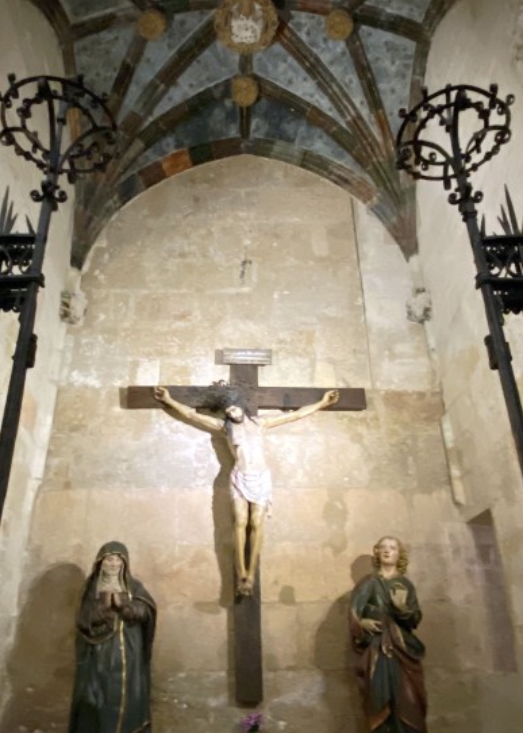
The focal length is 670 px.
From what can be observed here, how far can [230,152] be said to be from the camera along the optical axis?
332 inches

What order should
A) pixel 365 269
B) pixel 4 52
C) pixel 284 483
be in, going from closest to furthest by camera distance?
pixel 4 52, pixel 284 483, pixel 365 269

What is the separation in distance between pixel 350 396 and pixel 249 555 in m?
1.85

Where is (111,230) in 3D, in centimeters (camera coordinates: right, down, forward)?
(-180, -163, 792)

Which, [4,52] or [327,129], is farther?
[327,129]

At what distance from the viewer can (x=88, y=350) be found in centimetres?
715

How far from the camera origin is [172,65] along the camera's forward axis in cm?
751

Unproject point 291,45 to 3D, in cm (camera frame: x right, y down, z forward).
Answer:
(34, -365, 747)

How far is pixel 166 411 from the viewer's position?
6725mm

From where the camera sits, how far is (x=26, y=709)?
18.2 ft

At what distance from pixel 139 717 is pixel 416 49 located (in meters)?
6.80

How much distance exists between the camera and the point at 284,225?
8.00m

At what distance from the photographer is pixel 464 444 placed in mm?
6423

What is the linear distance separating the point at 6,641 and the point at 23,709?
0.53 metres

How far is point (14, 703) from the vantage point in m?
5.56

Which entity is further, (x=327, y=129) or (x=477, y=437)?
(x=327, y=129)

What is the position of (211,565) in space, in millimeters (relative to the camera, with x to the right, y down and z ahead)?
(-453, 1778, 6162)

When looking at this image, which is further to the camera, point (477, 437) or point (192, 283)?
point (192, 283)

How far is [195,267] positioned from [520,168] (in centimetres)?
373

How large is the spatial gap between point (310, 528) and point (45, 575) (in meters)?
2.41

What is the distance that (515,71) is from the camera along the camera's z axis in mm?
5076

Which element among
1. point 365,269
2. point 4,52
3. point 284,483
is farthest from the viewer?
point 365,269

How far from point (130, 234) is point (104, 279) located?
2.25 ft
